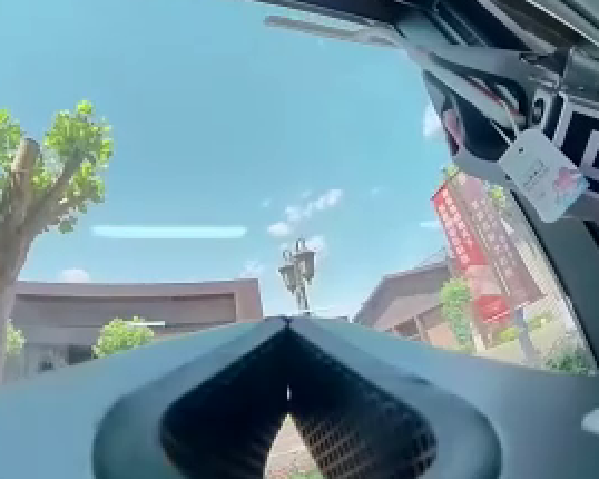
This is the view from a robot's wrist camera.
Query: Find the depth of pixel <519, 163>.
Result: 7.7 in.
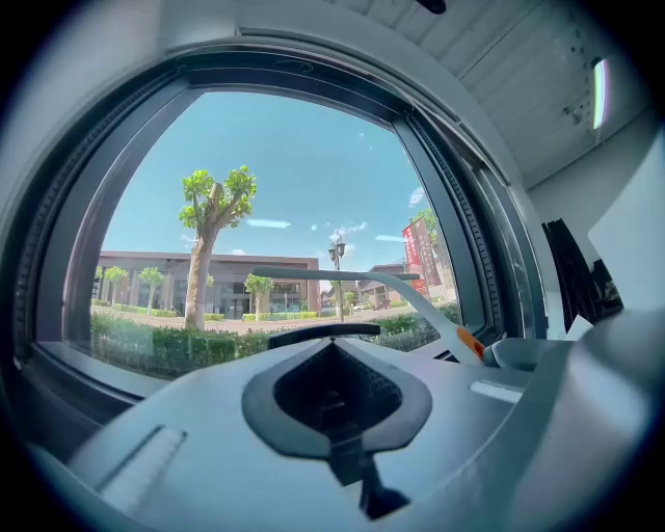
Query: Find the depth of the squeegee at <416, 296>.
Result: 4.3 in.
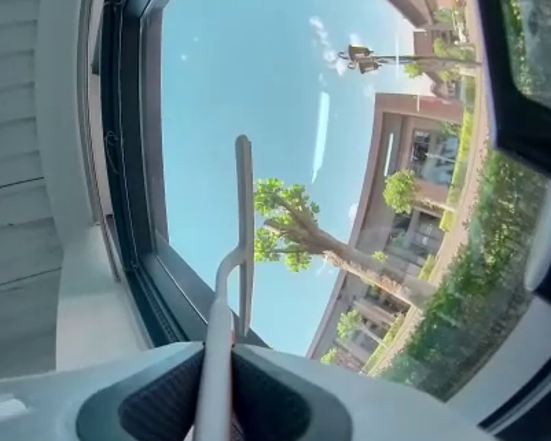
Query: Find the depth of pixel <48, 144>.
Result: 28.2 in.
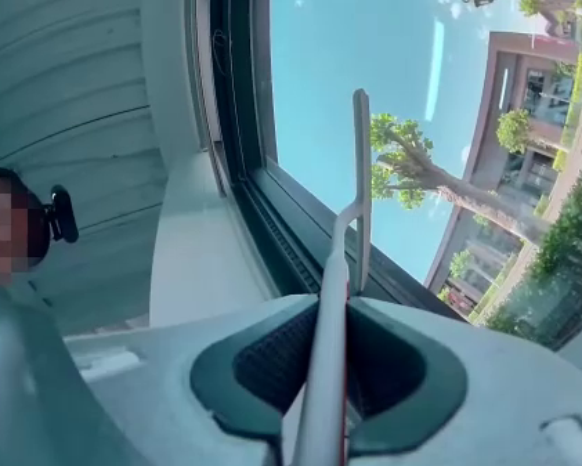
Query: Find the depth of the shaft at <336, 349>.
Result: 3.5 in.
